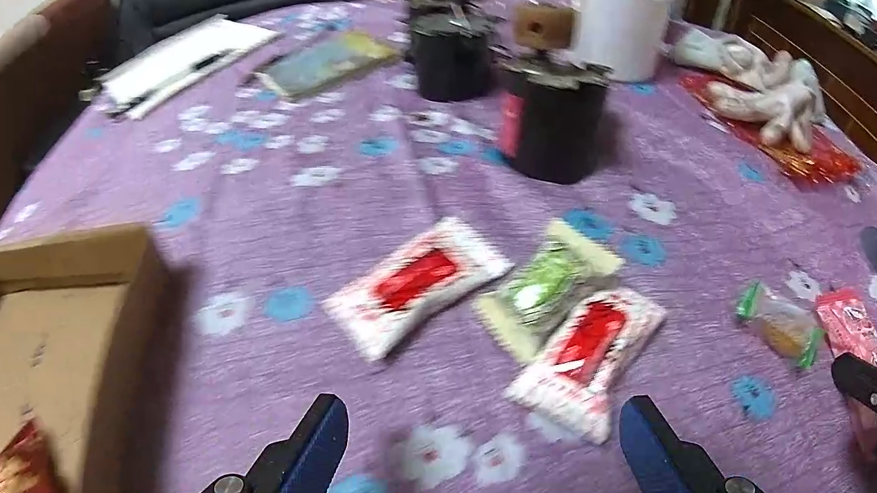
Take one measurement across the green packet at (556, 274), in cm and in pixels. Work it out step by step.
Physical span: about 5.7 cm
Opposite edges: (496, 339), (590, 239)
Span in pixels = sqrt((590 - 496)^2 + (339 - 239)^2) = 137 px
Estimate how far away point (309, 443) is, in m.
0.089
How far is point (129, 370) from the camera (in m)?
0.126
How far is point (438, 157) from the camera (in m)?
0.233
